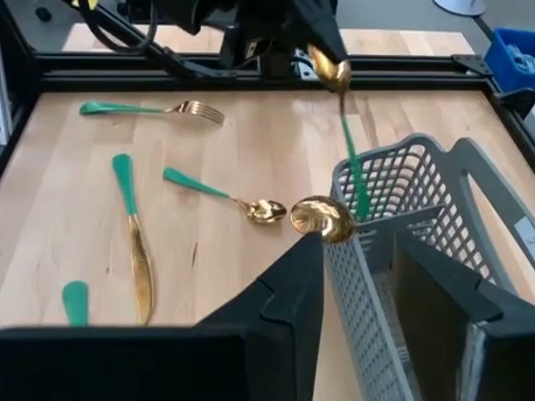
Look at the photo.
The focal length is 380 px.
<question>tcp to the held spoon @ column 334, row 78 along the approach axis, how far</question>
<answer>Close to 22.9 centimetres.</answer>
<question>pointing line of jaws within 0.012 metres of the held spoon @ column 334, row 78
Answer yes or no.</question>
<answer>no</answer>
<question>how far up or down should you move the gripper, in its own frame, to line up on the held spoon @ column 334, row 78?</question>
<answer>You'd move 2.9 centimetres up.</answer>
